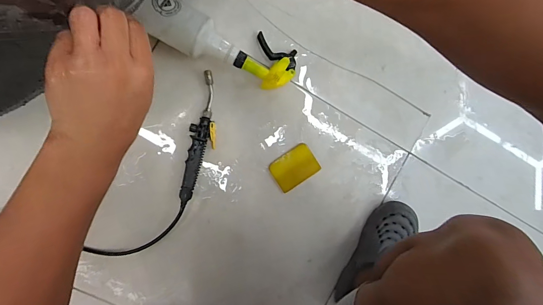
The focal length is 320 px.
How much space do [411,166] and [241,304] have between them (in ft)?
1.64

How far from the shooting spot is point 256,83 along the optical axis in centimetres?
66.2

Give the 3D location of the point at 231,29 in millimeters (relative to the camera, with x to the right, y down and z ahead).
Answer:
(-82, -256, 655)

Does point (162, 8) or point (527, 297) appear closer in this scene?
point (527, 297)

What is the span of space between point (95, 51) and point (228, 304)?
64.0 cm

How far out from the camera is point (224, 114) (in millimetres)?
663

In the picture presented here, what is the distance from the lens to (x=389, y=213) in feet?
2.18

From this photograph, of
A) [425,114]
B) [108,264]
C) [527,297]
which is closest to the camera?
[527,297]

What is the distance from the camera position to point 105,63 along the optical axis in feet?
0.80

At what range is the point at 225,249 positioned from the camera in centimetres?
69.7

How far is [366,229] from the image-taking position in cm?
67.9

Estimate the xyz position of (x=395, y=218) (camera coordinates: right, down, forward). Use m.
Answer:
(0.261, 0.138, 0.664)

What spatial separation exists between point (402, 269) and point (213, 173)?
410mm

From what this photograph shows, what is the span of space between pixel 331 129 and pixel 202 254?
0.39 m

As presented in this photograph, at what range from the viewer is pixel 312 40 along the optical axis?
0.70 m

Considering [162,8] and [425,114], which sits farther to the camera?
[425,114]

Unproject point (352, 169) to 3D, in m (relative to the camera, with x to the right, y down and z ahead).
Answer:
(0.180, 0.038, 0.700)

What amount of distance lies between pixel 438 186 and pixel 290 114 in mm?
380

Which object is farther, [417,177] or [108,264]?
[417,177]

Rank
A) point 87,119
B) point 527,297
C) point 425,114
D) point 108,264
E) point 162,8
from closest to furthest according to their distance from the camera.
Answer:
point 87,119 < point 527,297 < point 162,8 < point 108,264 < point 425,114

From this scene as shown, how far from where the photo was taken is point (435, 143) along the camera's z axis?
71.0 cm

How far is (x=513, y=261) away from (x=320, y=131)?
0.42 metres

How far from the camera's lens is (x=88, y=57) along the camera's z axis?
240 mm
